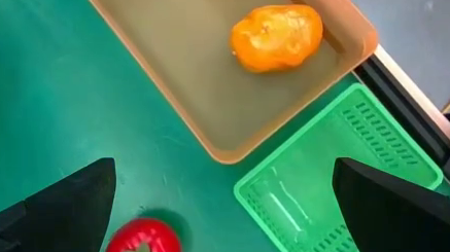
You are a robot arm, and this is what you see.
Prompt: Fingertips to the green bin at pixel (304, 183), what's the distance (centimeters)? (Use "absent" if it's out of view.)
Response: Roughly 25.7 centimeters.

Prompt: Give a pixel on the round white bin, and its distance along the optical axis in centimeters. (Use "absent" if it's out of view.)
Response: absent

